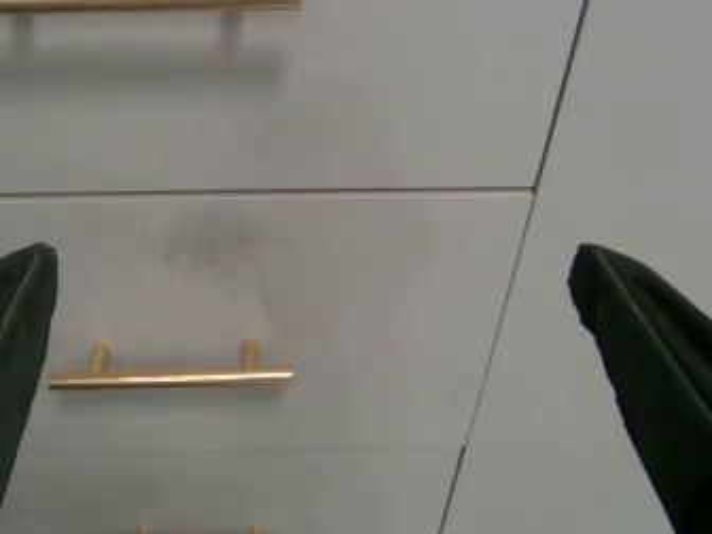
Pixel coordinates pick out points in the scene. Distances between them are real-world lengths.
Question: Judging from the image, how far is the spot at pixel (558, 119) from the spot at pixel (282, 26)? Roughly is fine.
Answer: around 6 in

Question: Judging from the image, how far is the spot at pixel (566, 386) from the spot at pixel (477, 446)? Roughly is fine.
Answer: around 3 in

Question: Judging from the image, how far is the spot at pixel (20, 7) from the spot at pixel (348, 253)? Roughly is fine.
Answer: around 8 in

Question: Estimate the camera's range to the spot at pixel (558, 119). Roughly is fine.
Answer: around 14 in

